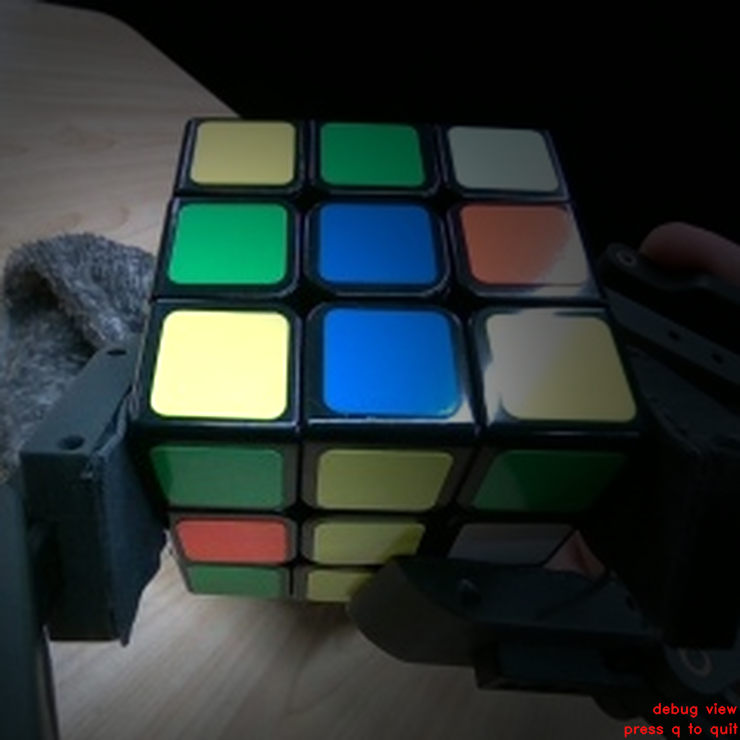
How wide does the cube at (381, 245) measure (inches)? 2
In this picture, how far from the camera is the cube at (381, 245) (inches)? 4
